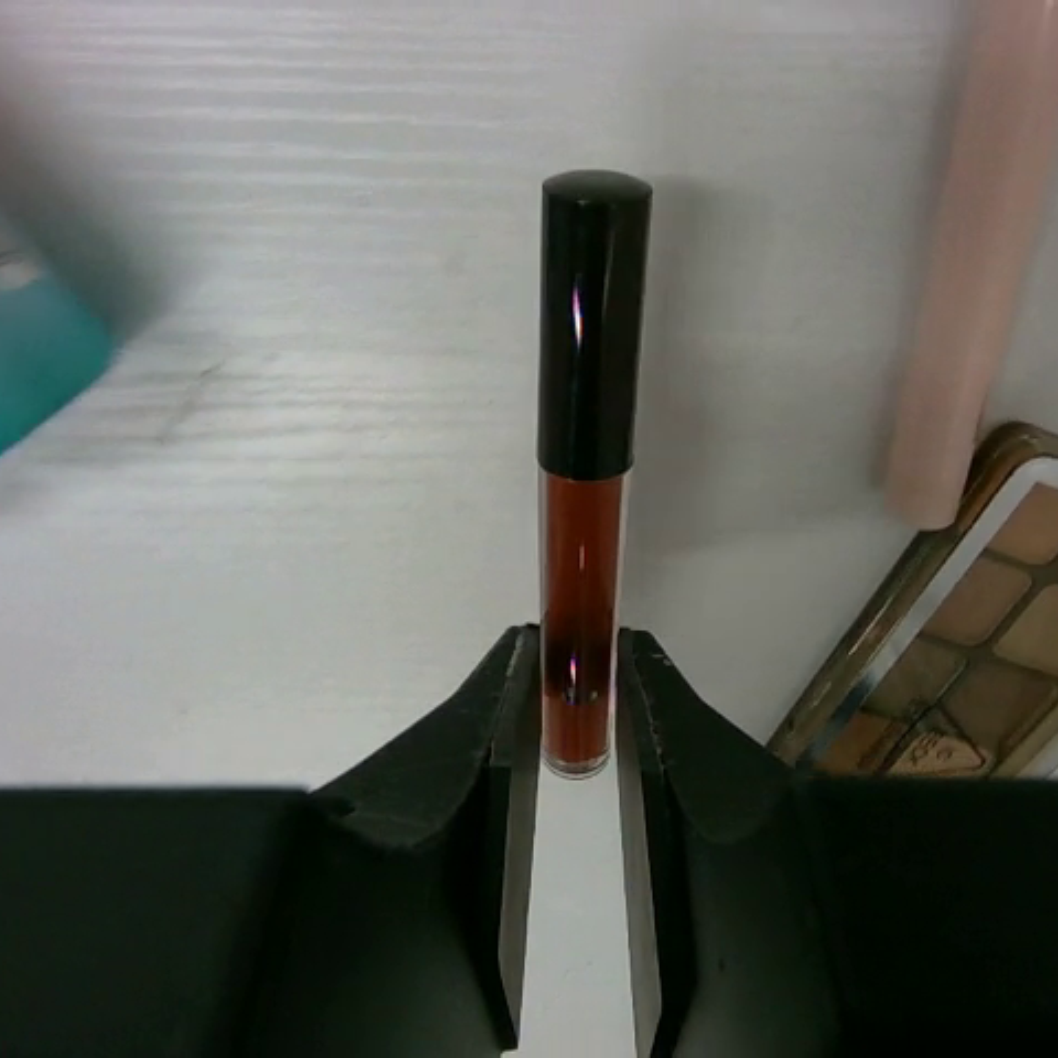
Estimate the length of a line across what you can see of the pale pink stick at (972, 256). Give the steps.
Real size ≈ 1.3 cm
Edge pixels: (933, 248), (1023, 268)
Apparent size = √((1023 − 933)² + (268 − 248)²) = 92 px
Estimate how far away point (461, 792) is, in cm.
7.7
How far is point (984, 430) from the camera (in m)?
0.147
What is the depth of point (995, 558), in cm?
15.3
